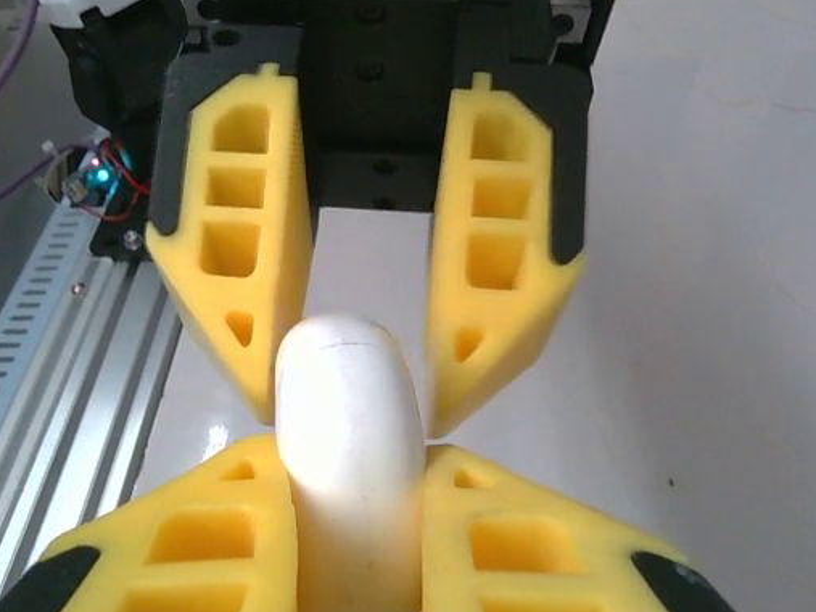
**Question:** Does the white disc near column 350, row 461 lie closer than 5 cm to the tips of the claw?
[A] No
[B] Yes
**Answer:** [B] Yes

